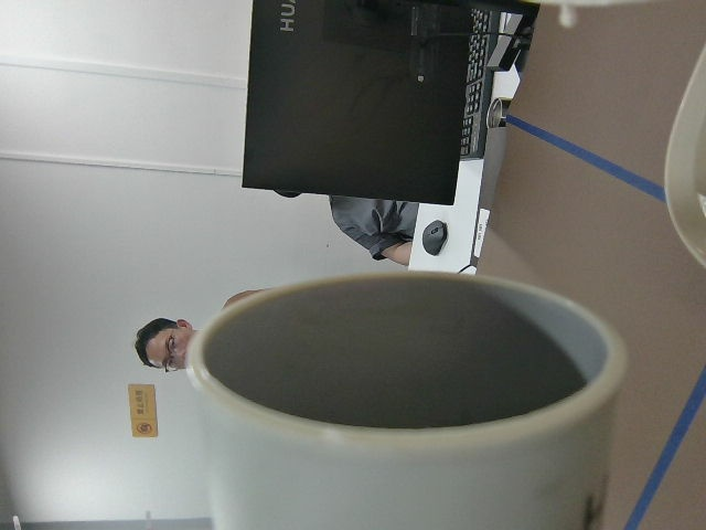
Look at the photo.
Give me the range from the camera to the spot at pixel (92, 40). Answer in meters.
2.281 m

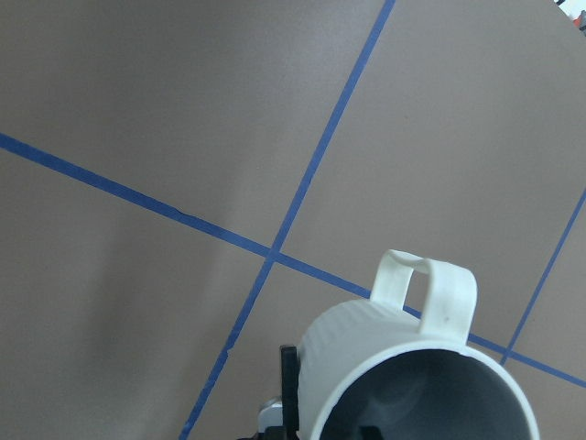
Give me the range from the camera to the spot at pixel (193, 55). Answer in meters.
0.348 m

